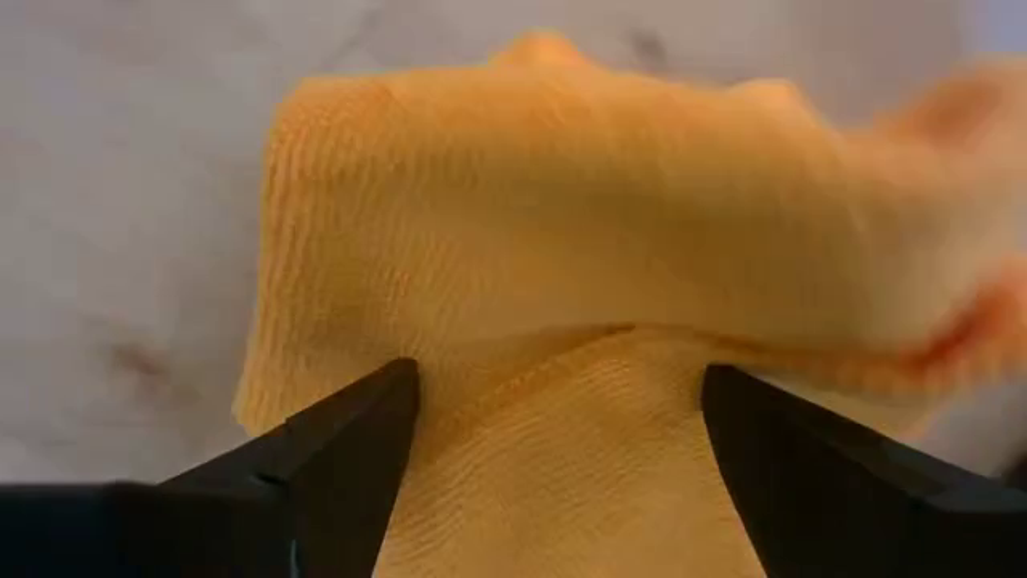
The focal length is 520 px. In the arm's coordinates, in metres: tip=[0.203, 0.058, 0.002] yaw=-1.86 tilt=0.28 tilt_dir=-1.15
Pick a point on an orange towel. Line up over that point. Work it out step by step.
Orange towel: pixel (562, 400)
Going straight down, the gripper lands at: (565, 376)
Error right in the image ≈ -0.001 m
Error up in the image ≈ -0.004 m
Image right, in the arm's axes = (cos(yaw), sin(yaw)) = (cos(-1.86), sin(-1.86)) = (-0.285, -0.958)
Image up, in the arm's axes = (-sin(yaw), cos(yaw)) = (0.958, -0.285)
Move = error right * image right + error up * image up = -0.001 * (-0.285, -0.958) + (-0.004) * (0.958, -0.285) = (-0.004, 0.002) m
Target = tip + move = (0.203, 0.058) + (-0.004, 0.002) = (0.199, 0.060) m
Distance to move = sqrt((-0.004)^2 + 0.002^2) = 0.004 m
Lined up before moving (within 0.02 m)? 0.004 < 0.02, so yes
